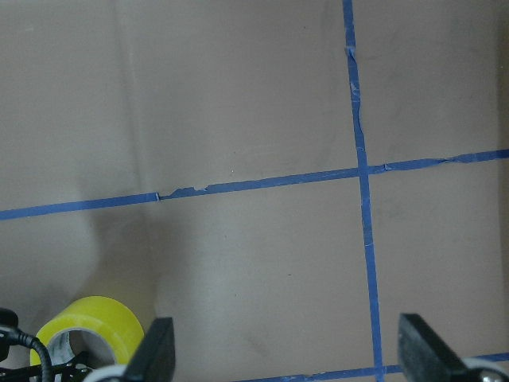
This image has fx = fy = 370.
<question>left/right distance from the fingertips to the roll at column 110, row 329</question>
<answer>16.7 centimetres to the left.</answer>
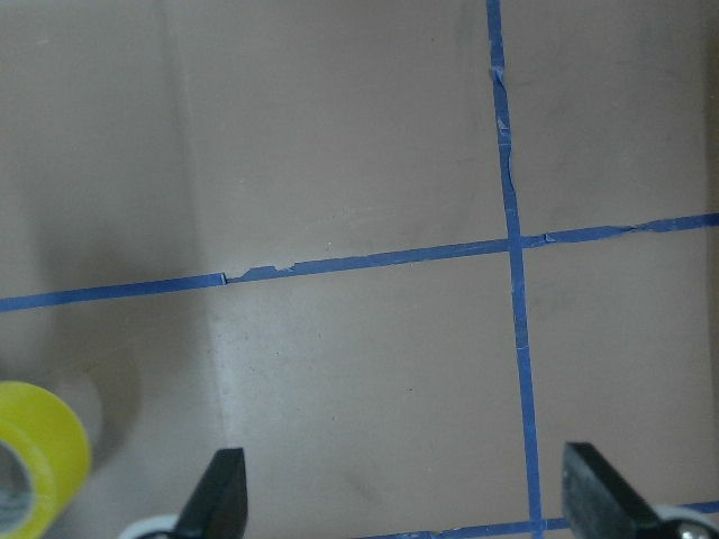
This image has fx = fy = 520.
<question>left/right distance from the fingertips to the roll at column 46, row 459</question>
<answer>21.7 centimetres to the left.</answer>
